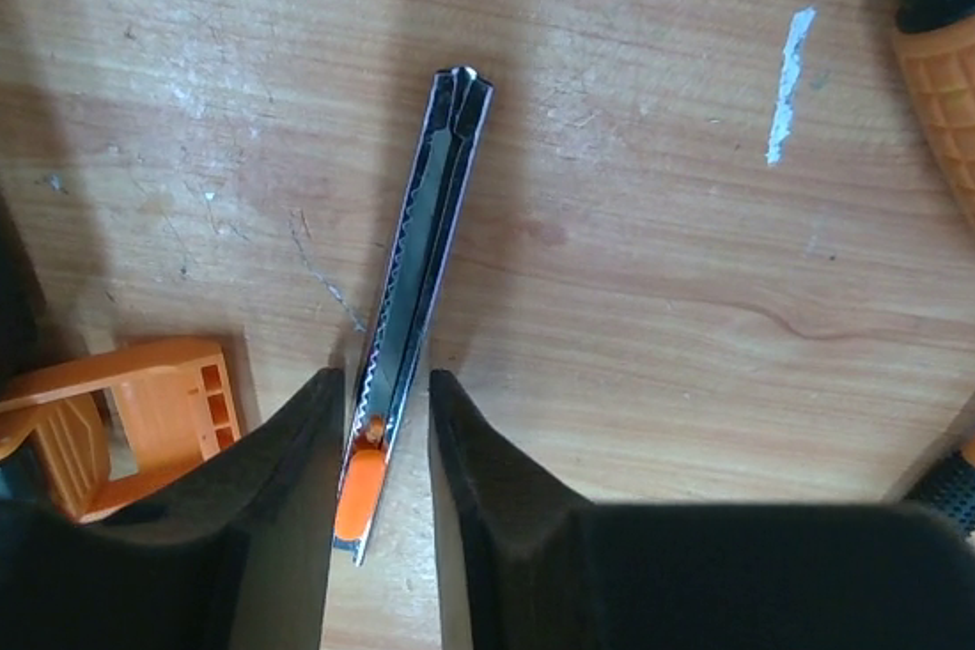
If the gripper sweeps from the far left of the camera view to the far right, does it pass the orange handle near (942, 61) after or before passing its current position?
after

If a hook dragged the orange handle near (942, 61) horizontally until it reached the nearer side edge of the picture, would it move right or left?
right

